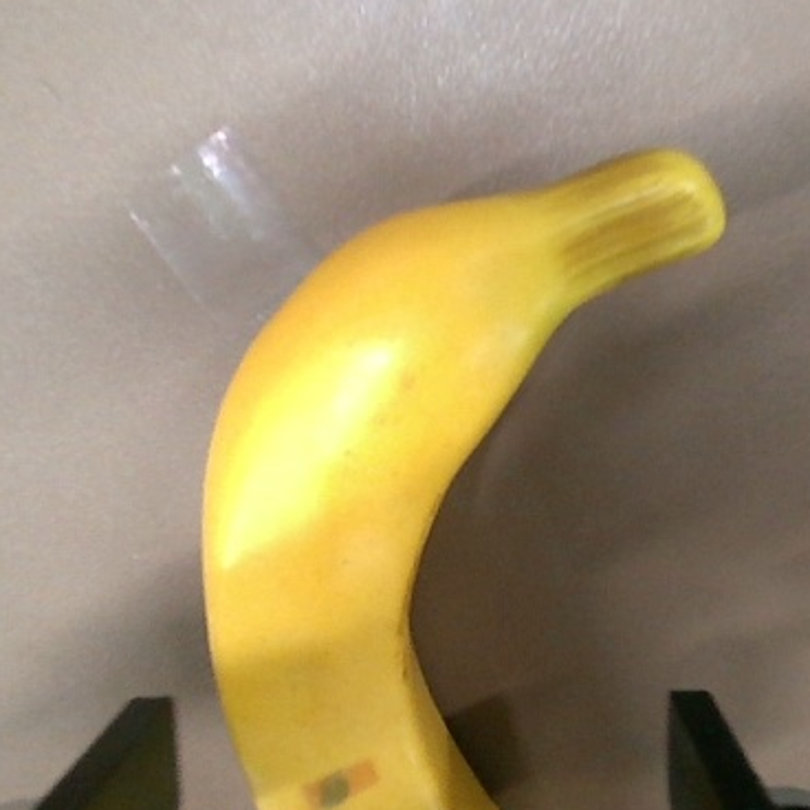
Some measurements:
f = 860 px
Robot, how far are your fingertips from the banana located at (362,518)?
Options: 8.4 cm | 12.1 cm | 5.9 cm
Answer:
5.9 cm
